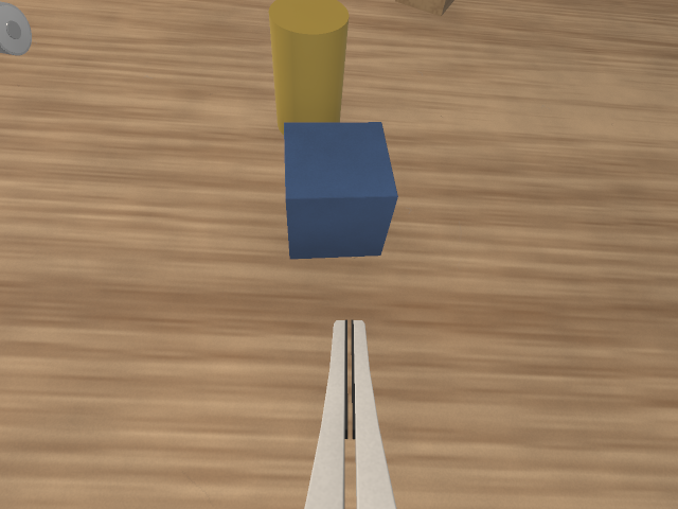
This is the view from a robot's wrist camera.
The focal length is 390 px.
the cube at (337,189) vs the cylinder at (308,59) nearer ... the cube
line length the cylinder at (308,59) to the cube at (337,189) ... 85 mm
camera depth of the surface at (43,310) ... 188 mm
